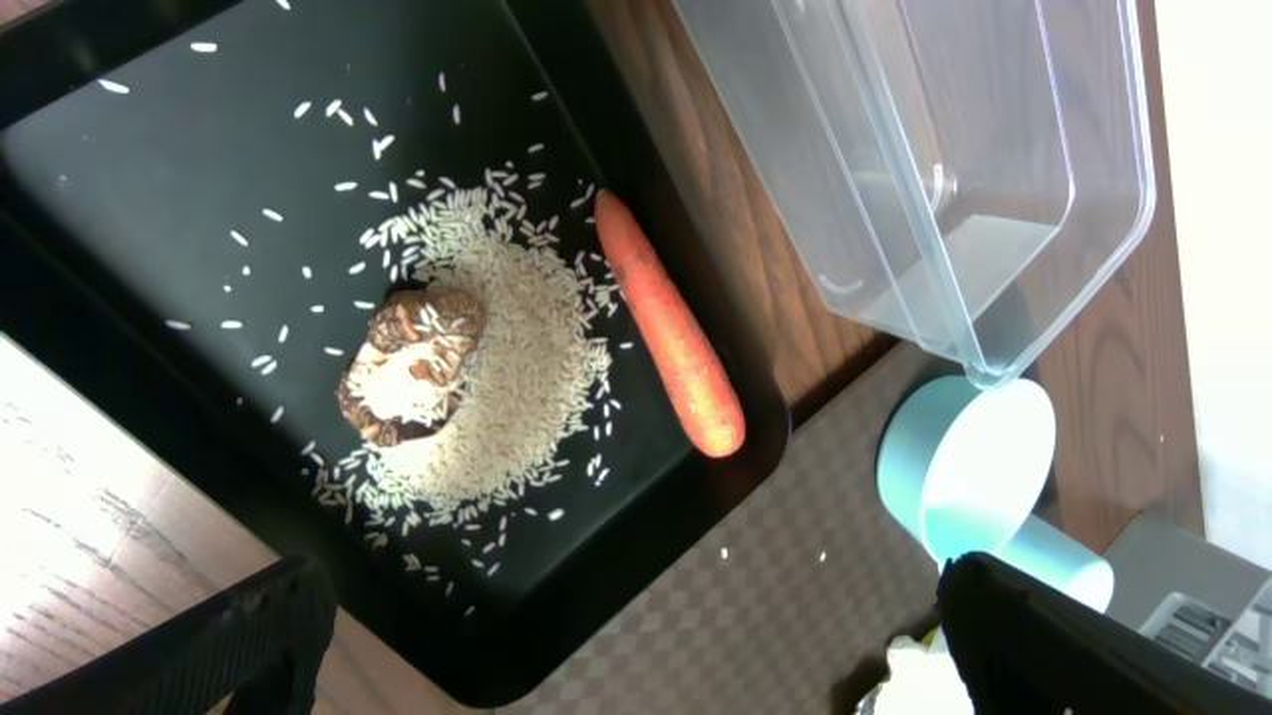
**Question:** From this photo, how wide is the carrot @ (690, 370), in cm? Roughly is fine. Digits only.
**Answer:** 2

